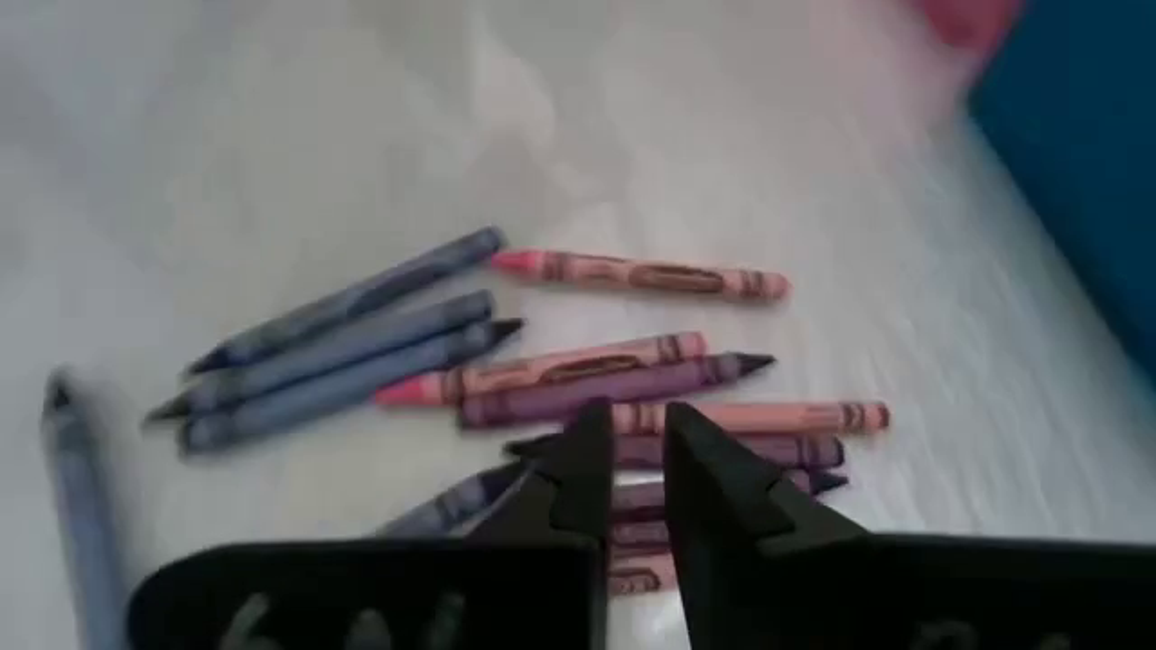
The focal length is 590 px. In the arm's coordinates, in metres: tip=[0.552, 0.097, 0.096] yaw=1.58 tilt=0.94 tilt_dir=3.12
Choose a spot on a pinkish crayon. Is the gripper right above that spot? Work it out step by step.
Pinkish crayon: at (544, 403)
Where the gripper would land: (616, 505)
Offset right in the image ≈ -0.020 m
Offset up in the image ≈ 0.027 m
Image right, in the arm's axes = (cos(yaw), sin(yaw)) = (cos(1.58), sin(1.58)) = (-0.009, 1.000)
Image up, in the arm's axes = (-sin(yaw), cos(yaw)) = (-1.000, -0.009)
Move = offset right * image right + offset up * image up = -0.020 * (-0.009, 1.000) + 0.027 * (-1.000, -0.009) = (-0.027, -0.020) m
New position = tip + move = (0.552, 0.097) + (-0.027, -0.020) = (0.525, 0.077) m
Length of the move = sqrt((-0.027)^2 + (-0.020)^2) = 0.034 m
Lined up (within 0.02 m)? 0.034 >= 0.02, so no
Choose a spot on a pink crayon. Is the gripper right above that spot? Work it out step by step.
Pink crayon: at (436, 389)
Where the gripper would land: (616, 505)
Offset right in the image ≈ -0.050 m
Offset up in the image ≈ 0.030 m
Image right, in the arm's axes = (cos(yaw), sin(yaw)) = (cos(1.58), sin(1.58)) = (-0.009, 1.000)
Image up, in the arm's axes = (-sin(yaw), cos(yaw)) = (-1.000, -0.009)
Move = offset right * image right + offset up * image up = -0.050 * (-0.009, 1.000) + 0.030 * (-1.000, -0.009) = (-0.030, -0.050) m
New position = tip + move = (0.552, 0.097) + (-0.030, -0.050) = (0.522, 0.047) m
Length of the move = sqrt((-0.030)^2 + (-0.050)^2) = 0.058 m
Lined up (within 0.02 m)? 0.058 >= 0.02, so no
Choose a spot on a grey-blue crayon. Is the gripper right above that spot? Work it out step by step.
Grey-blue crayon: at (282, 333)
Where the gripper would land: (616, 505)
Offset right in the image ≈ -0.095 m
Offset up in the image ≈ 0.046 m
Image right, in the arm's axes = (cos(yaw), sin(yaw)) = (cos(1.58), sin(1.58)) = (-0.009, 1.000)
Image up, in the arm's axes = (-sin(yaw), cos(yaw)) = (-1.000, -0.009)
Move = offset right * image right + offset up * image up = -0.095 * (-0.009, 1.000) + 0.046 * (-1.000, -0.009) = (-0.045, -0.095) m
New position = tip + move = (0.552, 0.097) + (-0.045, -0.095) = (0.507, 0.002) m
Length of the move = sqrt((-0.045)^2 + (-0.095)^2) = 0.105 m
Lined up (within 0.02 m)? 0.105 >= 0.02, so no
